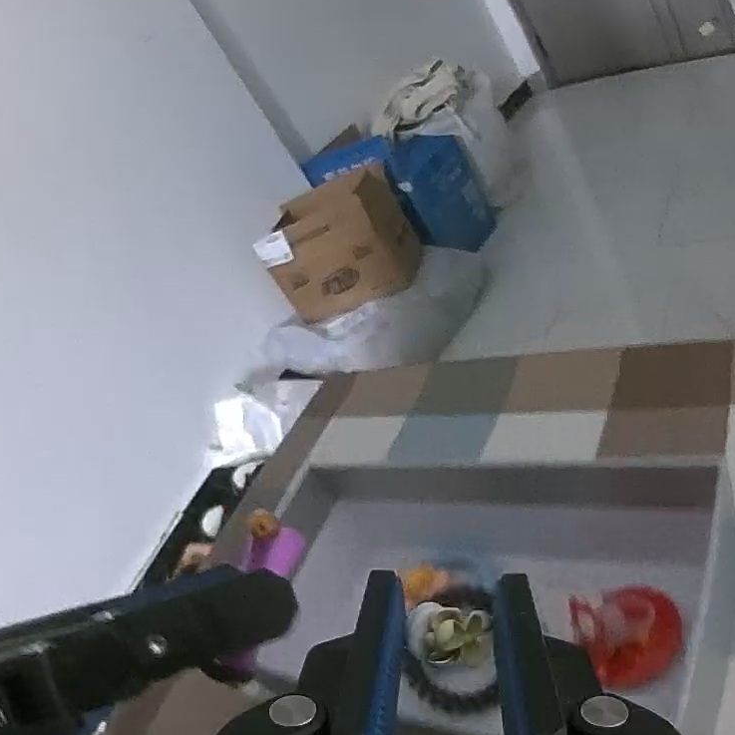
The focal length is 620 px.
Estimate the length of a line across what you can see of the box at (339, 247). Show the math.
Real size ≈ 29.1 cm
Edges: (275, 281), (404, 215)
Size in the image = √((404 − 275)² + (281 − 215)²) = 145 px
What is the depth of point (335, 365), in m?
1.187
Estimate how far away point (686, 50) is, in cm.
188.3
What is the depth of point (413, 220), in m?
1.280
